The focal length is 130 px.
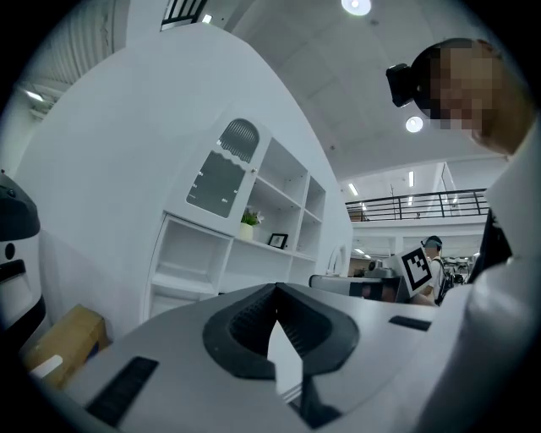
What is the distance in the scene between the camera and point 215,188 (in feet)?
1.61

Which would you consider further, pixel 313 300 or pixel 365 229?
pixel 365 229

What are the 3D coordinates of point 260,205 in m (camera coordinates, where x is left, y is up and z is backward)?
(0.086, 0.090, -0.907)

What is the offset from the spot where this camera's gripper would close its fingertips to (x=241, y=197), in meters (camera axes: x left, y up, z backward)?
(0.149, 0.144, -0.448)

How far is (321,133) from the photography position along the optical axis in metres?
4.07

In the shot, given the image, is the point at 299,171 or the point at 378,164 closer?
the point at 299,171

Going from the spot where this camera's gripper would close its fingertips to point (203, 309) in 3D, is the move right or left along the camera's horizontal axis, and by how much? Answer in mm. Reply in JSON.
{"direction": "left", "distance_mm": 51}

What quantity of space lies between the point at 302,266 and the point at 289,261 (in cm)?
12.0

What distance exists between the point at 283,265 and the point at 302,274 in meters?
0.18

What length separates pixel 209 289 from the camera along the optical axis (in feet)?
1.54

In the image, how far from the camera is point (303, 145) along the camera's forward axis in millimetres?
1351

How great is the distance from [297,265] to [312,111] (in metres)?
4.86

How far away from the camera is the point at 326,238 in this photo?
5.140 feet

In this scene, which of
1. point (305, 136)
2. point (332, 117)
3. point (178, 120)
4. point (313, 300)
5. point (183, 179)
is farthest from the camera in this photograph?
point (332, 117)

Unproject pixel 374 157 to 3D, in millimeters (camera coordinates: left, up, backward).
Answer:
(-3932, 2334, -3927)

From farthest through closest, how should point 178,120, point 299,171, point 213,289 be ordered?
point 299,171
point 178,120
point 213,289

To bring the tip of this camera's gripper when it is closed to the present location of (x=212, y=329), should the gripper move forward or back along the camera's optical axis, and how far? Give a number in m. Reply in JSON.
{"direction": "back", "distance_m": 0.064}

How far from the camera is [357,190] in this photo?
16.997 feet

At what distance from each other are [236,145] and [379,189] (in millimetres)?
6440

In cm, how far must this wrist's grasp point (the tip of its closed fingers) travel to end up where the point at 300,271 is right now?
105.1

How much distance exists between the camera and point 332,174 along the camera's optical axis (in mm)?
1827

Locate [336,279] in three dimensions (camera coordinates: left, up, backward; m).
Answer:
(-0.092, -0.089, -0.162)

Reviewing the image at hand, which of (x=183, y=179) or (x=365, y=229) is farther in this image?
(x=365, y=229)

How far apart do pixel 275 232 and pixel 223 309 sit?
88.4 centimetres

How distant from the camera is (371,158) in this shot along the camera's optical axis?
3.99 metres

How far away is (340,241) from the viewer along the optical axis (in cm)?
186.6

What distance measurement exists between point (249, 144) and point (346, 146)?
206.39 inches
